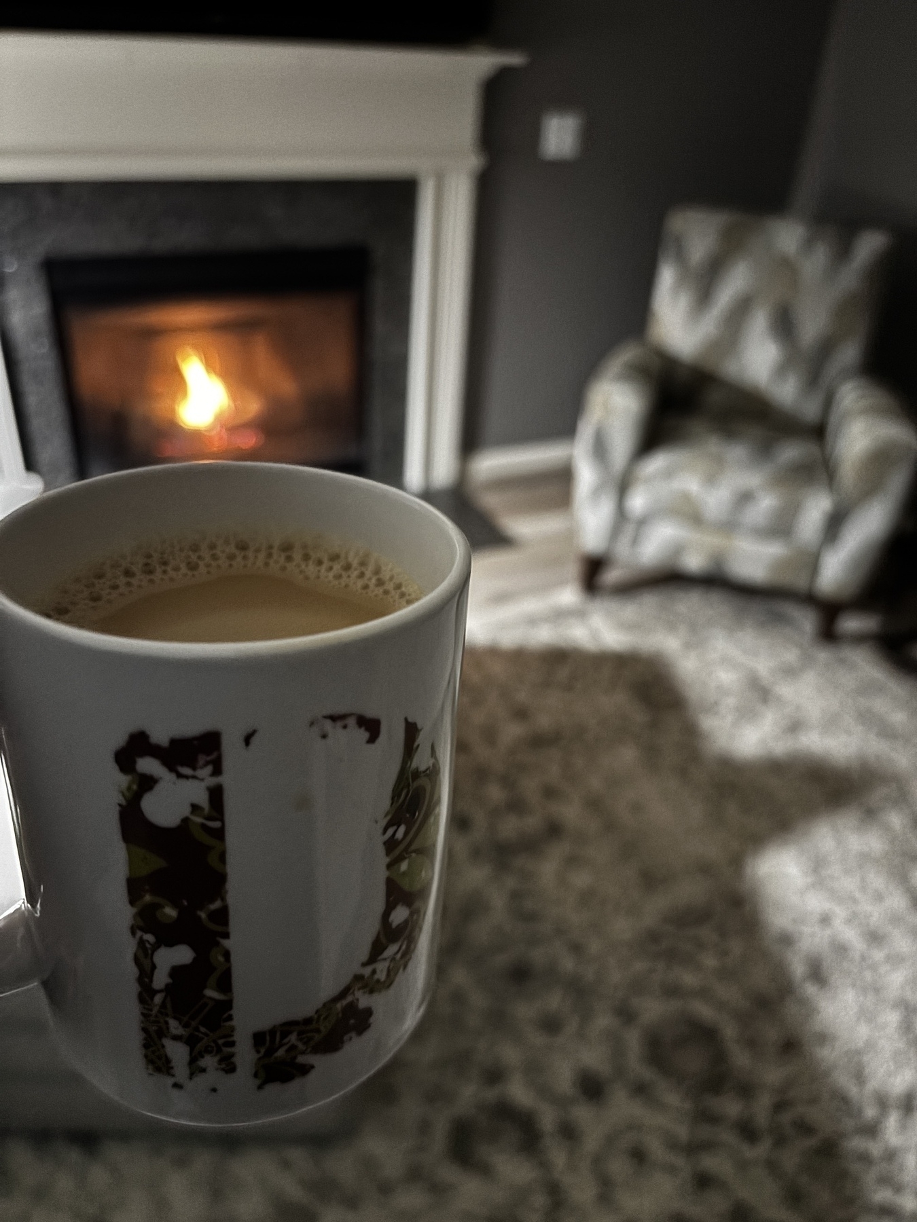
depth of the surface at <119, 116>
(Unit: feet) From the lens, the surface at <119, 116> is about 10.8 feet away.
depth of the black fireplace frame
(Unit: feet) From the lens, the black fireplace frame is about 12.1 feet away.
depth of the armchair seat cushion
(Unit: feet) From the lens, the armchair seat cushion is about 10.7 feet away.
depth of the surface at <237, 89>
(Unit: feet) From the lens, the surface at <237, 89> is about 11.2 feet away.
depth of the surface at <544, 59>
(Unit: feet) From the lens, the surface at <544, 59> is about 12.7 feet away.
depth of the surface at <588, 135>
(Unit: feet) From the lens, the surface at <588, 135> is about 13.3 feet away.
